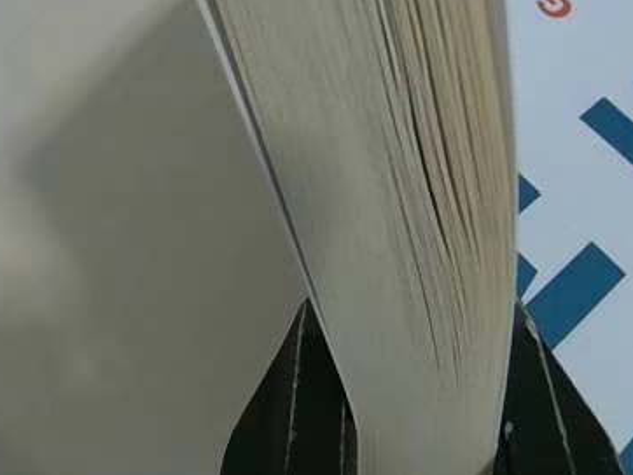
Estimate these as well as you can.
Which is at less depth: pixel (541, 275) or pixel (488, 392)?
pixel (488, 392)
Which one is closer to the lens, pixel (424, 296) or pixel (597, 55), in this image?
pixel (424, 296)
Let me know the depth of pixel (411, 355). Give it in m.
approx. 0.069 meters
Looking at this photo, what's the depth of pixel (277, 433) (m)?
approx. 0.072 meters
In this picture, how far from the camera is pixel (488, 470) (m)?
approx. 0.072 meters
Tell me how far it is between pixel (597, 55) and pixel (277, 433). Give it in m.
approx. 0.108 meters
Length of the straight line joining pixel (411, 355) and pixel (424, 296) (m)?
approx. 0.006 meters
What distance separates pixel (488, 470) from pixel (488, 392) (m)?
approx. 0.009 meters
